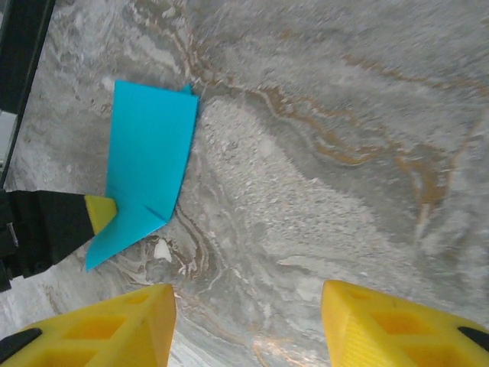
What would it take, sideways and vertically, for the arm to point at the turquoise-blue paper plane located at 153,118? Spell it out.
left three inches; up one inch
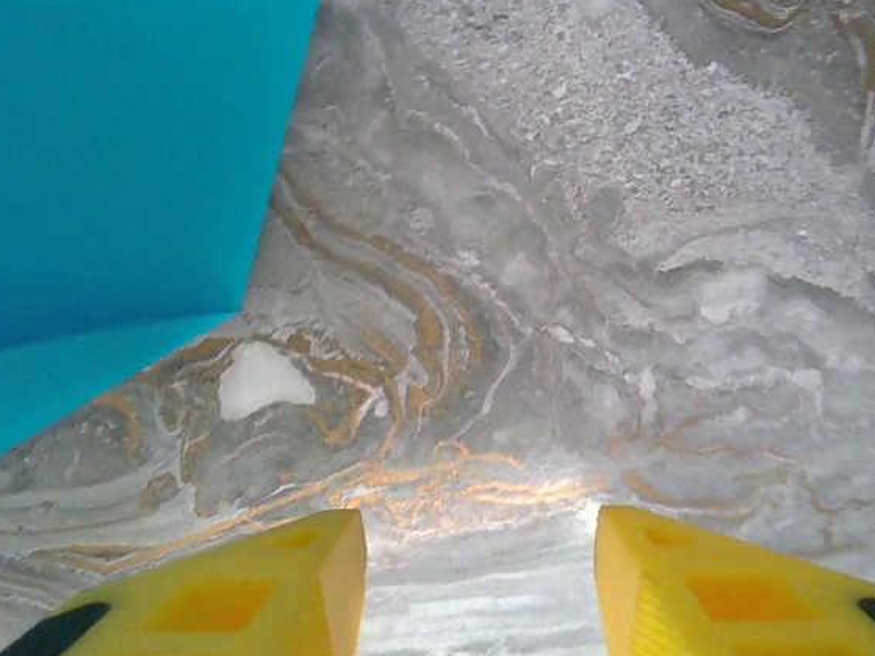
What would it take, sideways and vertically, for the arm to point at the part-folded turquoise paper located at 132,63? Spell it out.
left three inches; up three inches
